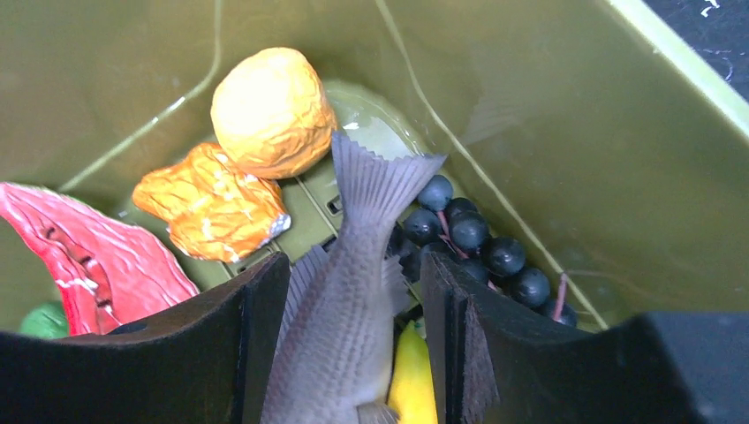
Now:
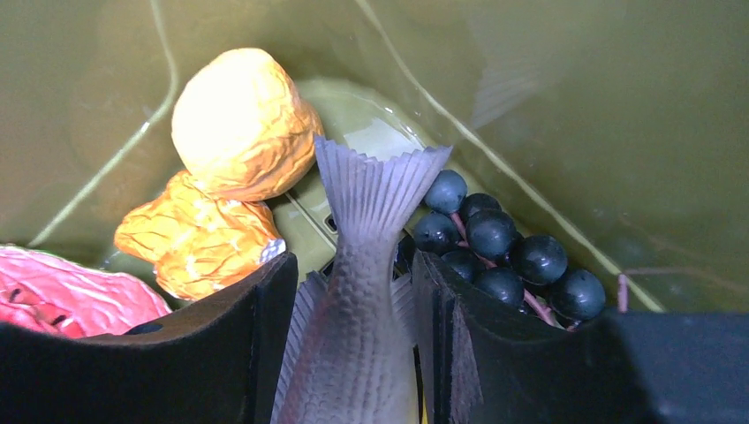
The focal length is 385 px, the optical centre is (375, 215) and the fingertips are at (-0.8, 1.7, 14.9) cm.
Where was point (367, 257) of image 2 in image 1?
[366, 238]
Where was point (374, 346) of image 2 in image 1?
[362, 311]
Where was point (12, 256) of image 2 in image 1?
[48, 198]
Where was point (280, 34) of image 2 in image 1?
[315, 39]
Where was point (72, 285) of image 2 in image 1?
[97, 232]
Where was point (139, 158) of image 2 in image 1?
[168, 127]
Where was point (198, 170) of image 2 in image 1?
[231, 145]
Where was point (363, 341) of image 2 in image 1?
[354, 306]
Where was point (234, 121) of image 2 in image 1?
[271, 109]
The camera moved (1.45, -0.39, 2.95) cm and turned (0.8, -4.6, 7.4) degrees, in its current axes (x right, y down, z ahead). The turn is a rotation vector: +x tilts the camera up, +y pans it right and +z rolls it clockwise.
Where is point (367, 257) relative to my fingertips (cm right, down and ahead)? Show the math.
Same point in image 1: (366, 238)
Lens distortion: small
Corrected for the turn = (366, 238) rotated by (-0.8, 4.6, -7.4) degrees = (400, 242)
Shift in x = 400 - 367 = 33 px
Pixels from centre = 400 - 375 = 25 px
Depth = (focal length * move right - pixels from centre * move ahead) / shift = (385 * 1.45 - 25 * 2.95) / 33 = (558.25 - 73.75) / 33 = 484.5 / 33 = 14.7 cm
Right of the camera = (x - centre x) * depth / focal length = (367 - 375) * 14.7 / 385 = -0.3 cm
Down from the camera = (y - centre y) * depth / focal length = (257 - 215) * 14.7 / 385 = 1.6 cm
Offset = (right, down, depth) - fingertips = (-0.3, 1.6, 14.7) - (-0.8, 1.7, 14.9) = (0.5, -0.1, -0.2) cm
Between the fingers? yes
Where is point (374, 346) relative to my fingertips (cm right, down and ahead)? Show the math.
Same point in image 1: (362, 311)
Lens distortion: small
Corrected for the turn = (362, 311) rotated by (-0.8, 4.6, -7.4) degrees = (406, 316)
Shift in x = 406 - 374 = 32 px
Pixels from centre = 406 - 375 = 31 px
Depth = (focal length * move right - pixels from centre * move ahead) / shift = (385 * 1.45 - 31 * 2.95) / 32 = (558.25 - 91.45) / 32 = 466.8 / 32 = 14.6 cm
Right of the camera = (x - centre x) * depth / focal length = (374 - 375) * 14.6 / 385 = 0.0 cm
Down from the camera = (y - centre y) * depth / focal length = (346 - 215) * 14.6 / 385 = 5.0 cm
Offset = (right, down, depth) - fingertips = (0.0, 5.0, 14.6) - (-0.8, 1.7, 14.9) = (0.8, 3.3, -0.3) cm
Between the fingers? no
